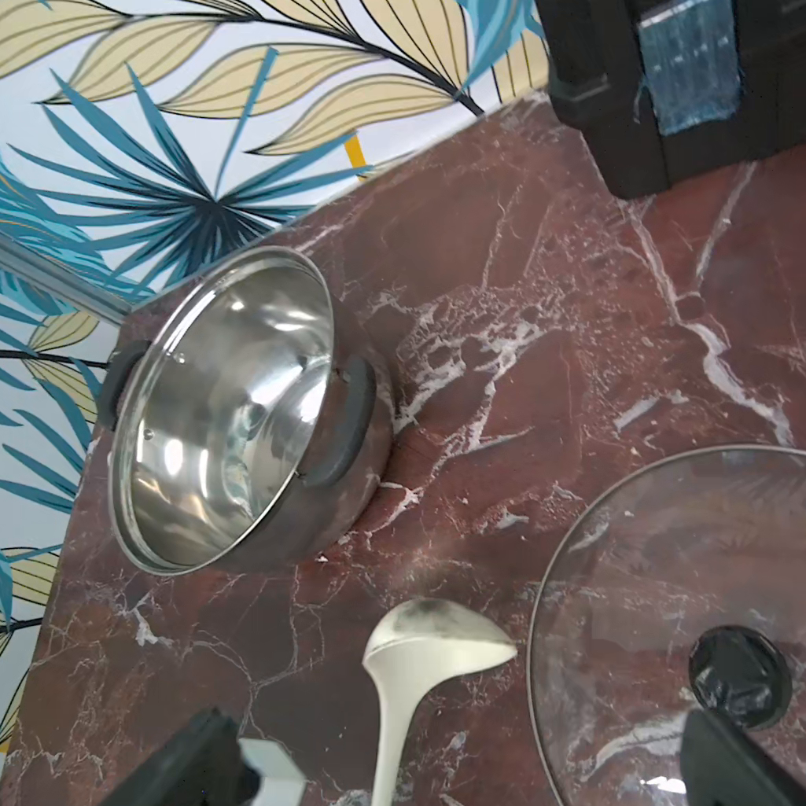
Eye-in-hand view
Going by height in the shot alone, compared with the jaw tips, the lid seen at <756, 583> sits higher.
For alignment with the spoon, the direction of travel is left.
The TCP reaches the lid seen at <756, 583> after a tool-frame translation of 169 millimeters to the right, 114 millimeters down and 170 millimeters forward.
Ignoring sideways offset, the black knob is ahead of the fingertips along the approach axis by 113 millimeters.
